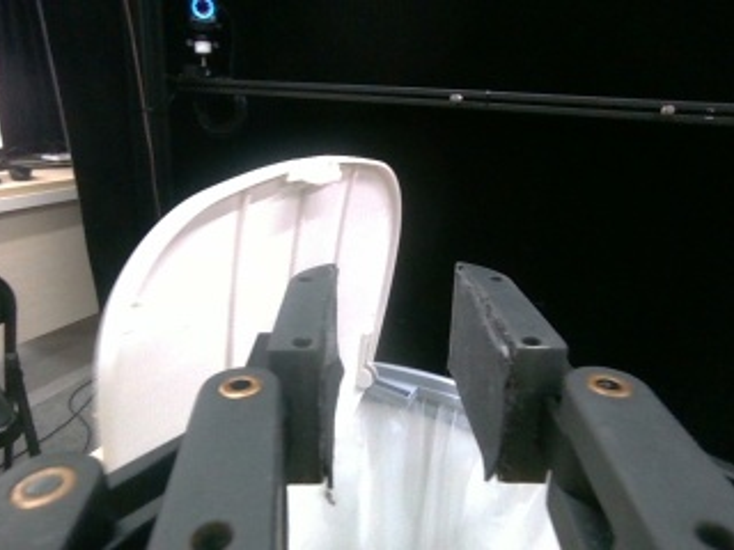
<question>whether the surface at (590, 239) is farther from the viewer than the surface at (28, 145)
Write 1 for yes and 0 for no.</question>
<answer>0</answer>
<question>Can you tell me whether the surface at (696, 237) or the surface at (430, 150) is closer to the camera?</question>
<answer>surface at (696, 237)</answer>
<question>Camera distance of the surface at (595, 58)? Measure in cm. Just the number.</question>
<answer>103.7</answer>
